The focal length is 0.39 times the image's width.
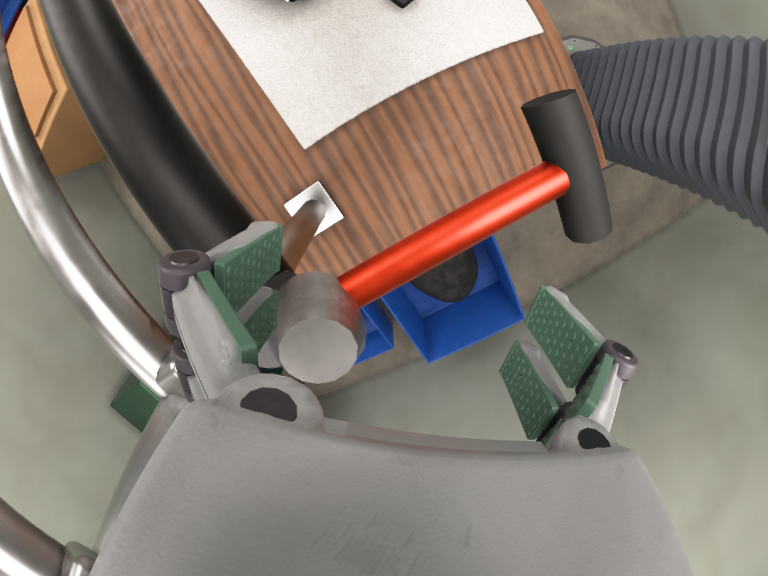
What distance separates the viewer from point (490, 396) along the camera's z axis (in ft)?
4.395

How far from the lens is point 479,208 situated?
0.543 ft

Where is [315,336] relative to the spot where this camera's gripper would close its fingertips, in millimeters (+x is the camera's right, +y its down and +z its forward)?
(-45, 17, 25)

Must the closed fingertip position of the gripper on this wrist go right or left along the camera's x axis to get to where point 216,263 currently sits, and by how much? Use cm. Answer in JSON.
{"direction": "left", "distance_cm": 5.6}

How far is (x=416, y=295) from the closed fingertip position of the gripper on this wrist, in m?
1.467

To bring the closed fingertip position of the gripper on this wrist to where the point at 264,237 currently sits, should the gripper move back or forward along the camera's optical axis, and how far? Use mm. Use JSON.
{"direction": "back", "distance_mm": 30}

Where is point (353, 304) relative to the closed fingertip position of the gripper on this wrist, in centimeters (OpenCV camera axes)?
(-2.7, 0.1, 4.3)

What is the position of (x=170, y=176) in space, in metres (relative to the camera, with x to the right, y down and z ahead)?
(-0.191, -0.100, 0.207)

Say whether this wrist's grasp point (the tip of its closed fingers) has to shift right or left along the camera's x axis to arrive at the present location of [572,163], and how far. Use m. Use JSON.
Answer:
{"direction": "right", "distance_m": 0.105}

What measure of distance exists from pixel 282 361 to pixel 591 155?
22.0 centimetres

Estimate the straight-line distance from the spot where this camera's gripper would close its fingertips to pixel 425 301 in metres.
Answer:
1.495

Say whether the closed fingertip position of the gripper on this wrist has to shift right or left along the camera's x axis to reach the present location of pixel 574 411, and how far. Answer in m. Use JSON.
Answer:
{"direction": "right", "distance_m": 0.038}

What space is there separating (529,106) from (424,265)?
119 mm

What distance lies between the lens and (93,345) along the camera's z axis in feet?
2.820

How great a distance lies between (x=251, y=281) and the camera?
3.75 inches

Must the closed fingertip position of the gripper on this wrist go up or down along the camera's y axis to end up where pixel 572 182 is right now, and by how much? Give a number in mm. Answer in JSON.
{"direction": "up", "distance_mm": 74}

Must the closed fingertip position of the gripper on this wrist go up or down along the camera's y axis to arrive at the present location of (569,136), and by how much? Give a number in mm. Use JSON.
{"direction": "up", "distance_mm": 97}

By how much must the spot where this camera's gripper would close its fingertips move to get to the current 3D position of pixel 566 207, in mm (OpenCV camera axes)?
(113, -62, 41)

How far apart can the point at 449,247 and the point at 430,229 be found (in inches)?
0.61

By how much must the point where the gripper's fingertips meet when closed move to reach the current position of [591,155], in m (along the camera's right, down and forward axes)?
(0.118, -0.090, 0.012)
